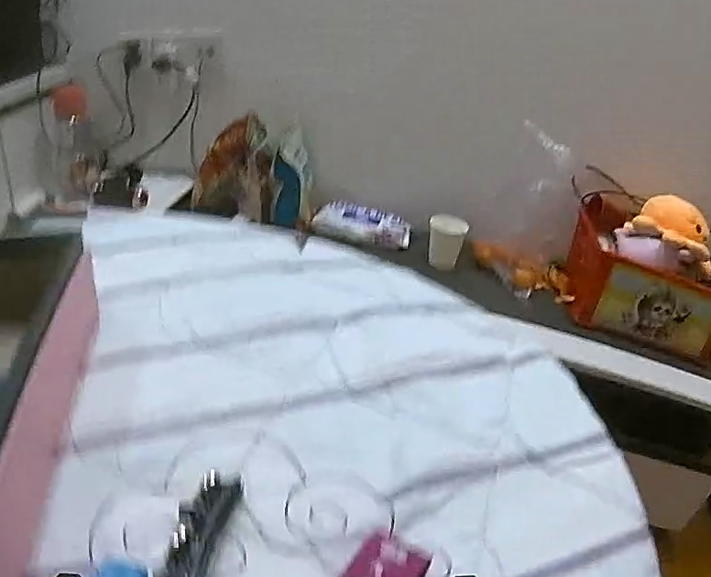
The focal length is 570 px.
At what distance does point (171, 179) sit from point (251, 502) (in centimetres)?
111.7

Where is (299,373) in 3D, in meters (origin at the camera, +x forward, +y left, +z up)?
(0.290, 0.029, -0.044)

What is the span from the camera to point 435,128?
3.599 ft

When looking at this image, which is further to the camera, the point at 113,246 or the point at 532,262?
the point at 532,262

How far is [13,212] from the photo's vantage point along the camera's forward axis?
3.295 feet

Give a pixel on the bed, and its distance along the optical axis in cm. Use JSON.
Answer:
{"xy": [366, 398], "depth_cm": 28.0}

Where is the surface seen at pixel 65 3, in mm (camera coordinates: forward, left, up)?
(1053, 600, 701)

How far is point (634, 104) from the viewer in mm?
986

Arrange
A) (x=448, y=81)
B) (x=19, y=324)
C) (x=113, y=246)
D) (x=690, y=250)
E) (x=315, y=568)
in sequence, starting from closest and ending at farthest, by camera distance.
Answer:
(x=315, y=568), (x=19, y=324), (x=113, y=246), (x=690, y=250), (x=448, y=81)

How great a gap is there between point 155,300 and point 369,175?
0.884 meters

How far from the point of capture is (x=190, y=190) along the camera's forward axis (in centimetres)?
120.1

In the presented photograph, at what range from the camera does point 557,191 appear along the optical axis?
3.528 ft

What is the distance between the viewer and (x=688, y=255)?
0.918m

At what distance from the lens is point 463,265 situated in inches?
43.74

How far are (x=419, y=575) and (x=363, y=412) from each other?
0.331 feet

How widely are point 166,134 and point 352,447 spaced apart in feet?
3.633

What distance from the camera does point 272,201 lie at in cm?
108.5
